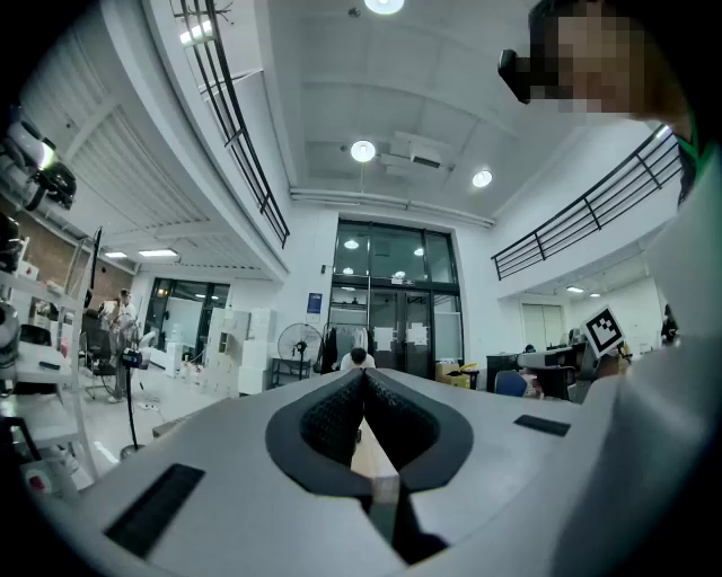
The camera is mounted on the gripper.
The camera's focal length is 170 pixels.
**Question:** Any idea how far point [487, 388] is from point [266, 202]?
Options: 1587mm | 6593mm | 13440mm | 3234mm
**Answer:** 6593mm

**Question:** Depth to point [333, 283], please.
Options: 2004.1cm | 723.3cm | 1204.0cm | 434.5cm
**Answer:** 434.5cm

